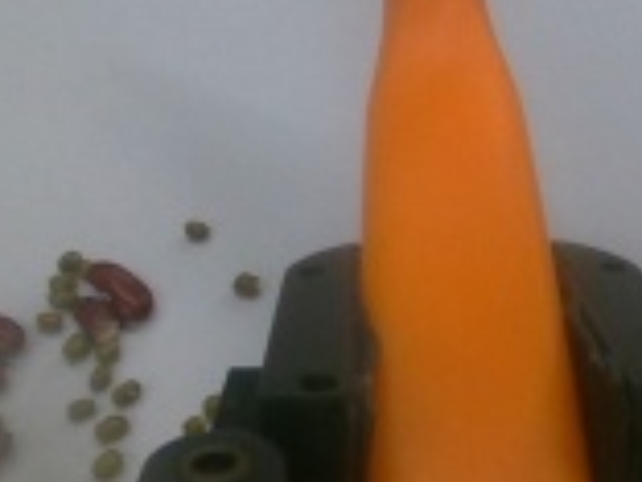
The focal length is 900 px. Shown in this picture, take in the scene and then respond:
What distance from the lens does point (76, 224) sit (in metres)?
0.196

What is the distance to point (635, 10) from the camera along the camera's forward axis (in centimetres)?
25.0

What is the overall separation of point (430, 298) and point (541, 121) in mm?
145

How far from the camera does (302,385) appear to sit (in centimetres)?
7.7

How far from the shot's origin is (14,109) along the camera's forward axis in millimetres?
223

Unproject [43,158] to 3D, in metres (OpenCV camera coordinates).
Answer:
(-0.064, -0.019, 0.211)

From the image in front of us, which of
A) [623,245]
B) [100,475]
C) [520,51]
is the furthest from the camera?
[520,51]

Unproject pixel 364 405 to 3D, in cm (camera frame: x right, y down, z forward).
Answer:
(0.4, 1.5, 8.0)

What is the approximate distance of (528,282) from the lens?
3.37 inches

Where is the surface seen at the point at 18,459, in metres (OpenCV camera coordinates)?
(-0.052, 0.038, 0.157)

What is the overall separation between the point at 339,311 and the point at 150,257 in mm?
107

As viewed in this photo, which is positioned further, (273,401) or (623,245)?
(623,245)

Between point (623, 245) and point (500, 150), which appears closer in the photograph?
point (500, 150)

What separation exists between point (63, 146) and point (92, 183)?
0.050 ft

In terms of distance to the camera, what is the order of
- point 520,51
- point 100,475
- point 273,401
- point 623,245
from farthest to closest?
1. point 520,51
2. point 623,245
3. point 100,475
4. point 273,401

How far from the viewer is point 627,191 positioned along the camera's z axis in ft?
0.663

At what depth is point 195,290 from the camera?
0.603 feet

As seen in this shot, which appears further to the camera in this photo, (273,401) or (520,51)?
(520,51)

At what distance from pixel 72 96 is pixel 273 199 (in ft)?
0.204

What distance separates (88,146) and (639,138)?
13.2 cm

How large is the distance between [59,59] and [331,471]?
186 mm

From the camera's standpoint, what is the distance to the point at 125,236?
0.194 metres

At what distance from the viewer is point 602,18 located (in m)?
0.247
